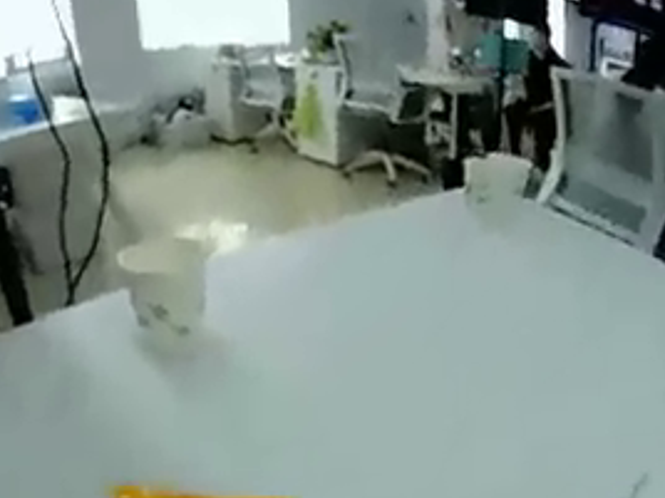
Operator: Estimate how far from the lens the spot at pixel [482, 345] is. Round it.
Robot: 48 cm
Operator: ok so the spot at pixel [504, 38] and the spot at pixel [162, 154], which one is further away from the camera in this shot
Robot: the spot at pixel [162, 154]
Operator: If you stretched a string from the spot at pixel [606, 320] straight to the spot at pixel [130, 26], how long would it be? Round it.
Robot: 471 cm
Operator: Estimate the distance that separates the spot at pixel [162, 154] and the spot at pixel [504, 38]. Round it.
Robot: 291 cm
